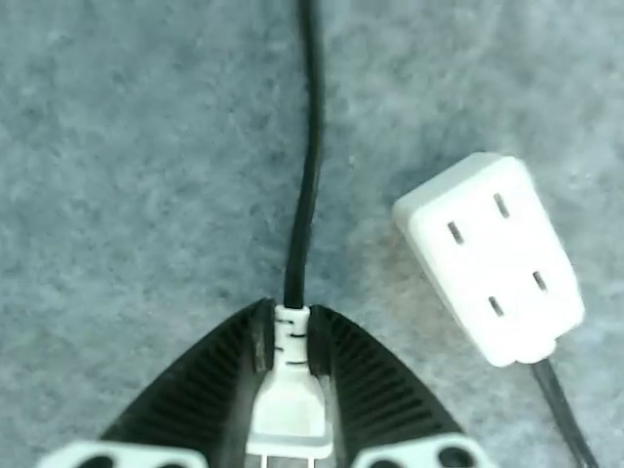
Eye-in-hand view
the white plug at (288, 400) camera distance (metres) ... 0.120
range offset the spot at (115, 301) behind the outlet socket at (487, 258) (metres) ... 0.020
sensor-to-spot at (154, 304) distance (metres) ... 0.152
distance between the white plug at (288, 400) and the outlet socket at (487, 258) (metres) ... 0.070
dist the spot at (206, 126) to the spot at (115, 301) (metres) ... 0.068
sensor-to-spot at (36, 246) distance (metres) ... 0.146
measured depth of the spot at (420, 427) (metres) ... 0.083
